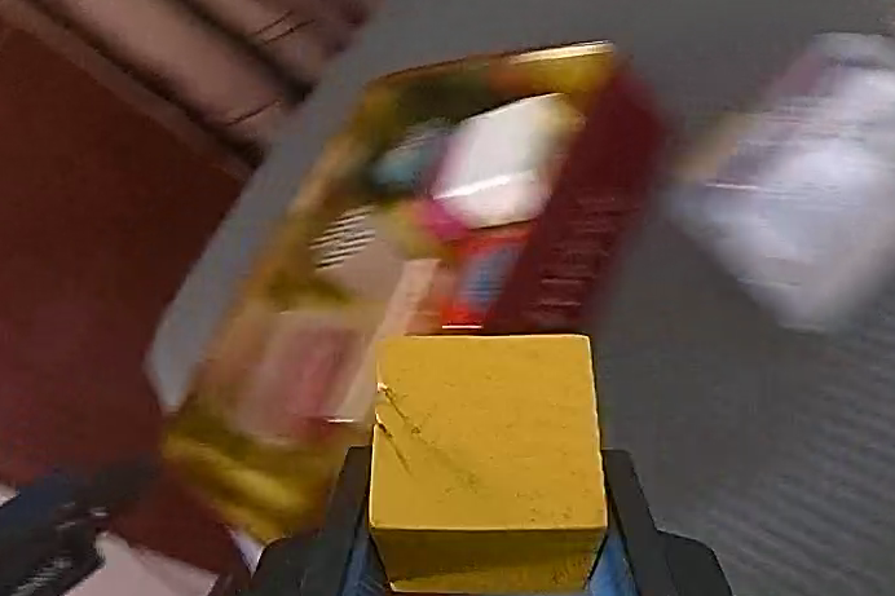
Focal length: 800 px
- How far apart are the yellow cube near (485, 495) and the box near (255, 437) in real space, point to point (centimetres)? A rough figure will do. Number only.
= 29
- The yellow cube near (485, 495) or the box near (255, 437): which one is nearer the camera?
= yellow cube
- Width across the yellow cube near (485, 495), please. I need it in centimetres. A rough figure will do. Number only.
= 3
